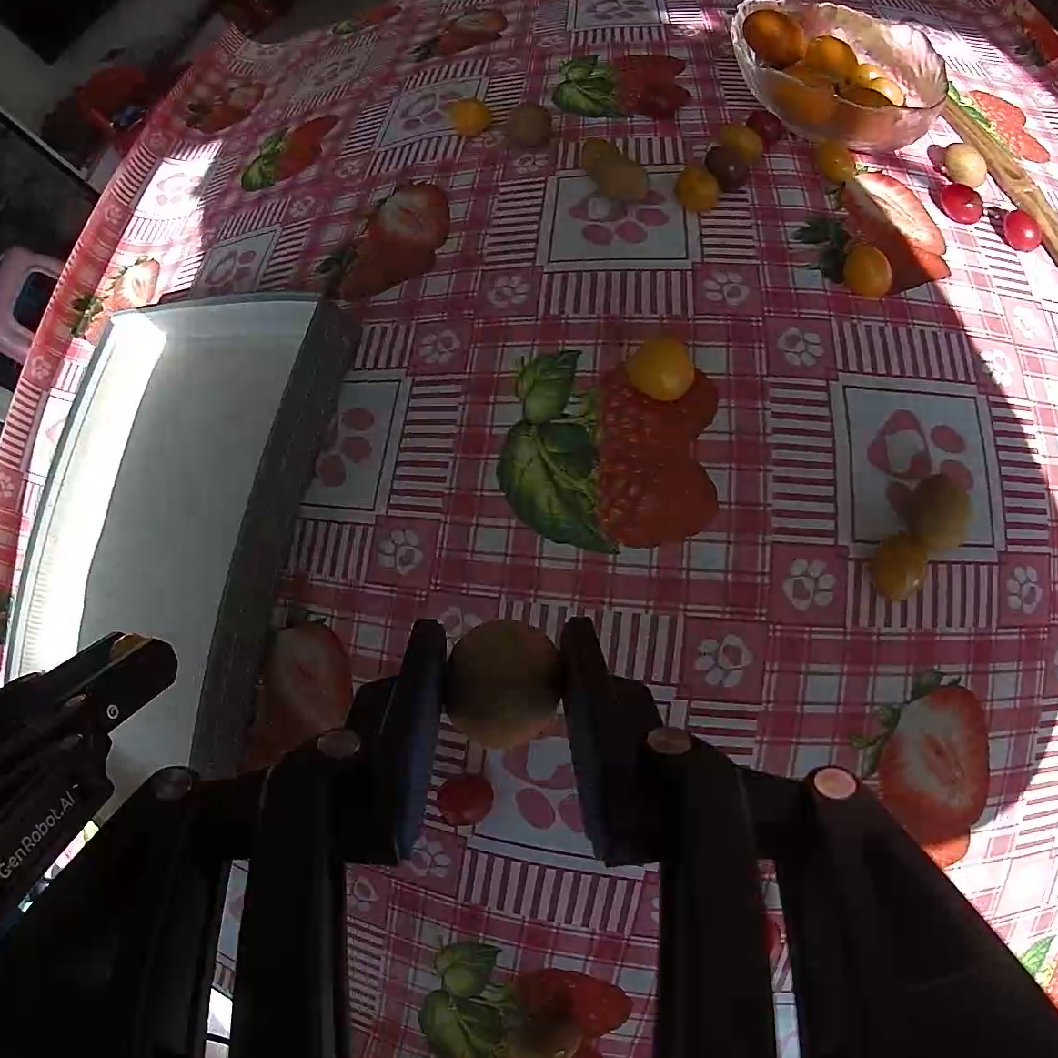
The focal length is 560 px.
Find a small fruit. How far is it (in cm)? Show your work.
Pixel: (661, 369)
Edges: (640, 347), (685, 392)
Size in the image = √((685 − 640)² + (392 − 347)²) = 64 px
Real size ≈ 2.3 cm
Depth = focal length × real size / size in the image = 560 × 2.3 / 64 = 20.1 cm
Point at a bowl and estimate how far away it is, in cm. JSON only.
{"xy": [854, 127], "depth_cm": 17.8}
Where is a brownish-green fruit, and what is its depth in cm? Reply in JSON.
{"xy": [500, 681], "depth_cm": 10.4}
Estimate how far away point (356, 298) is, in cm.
27.1
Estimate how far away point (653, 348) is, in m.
0.190
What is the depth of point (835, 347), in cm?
18.8
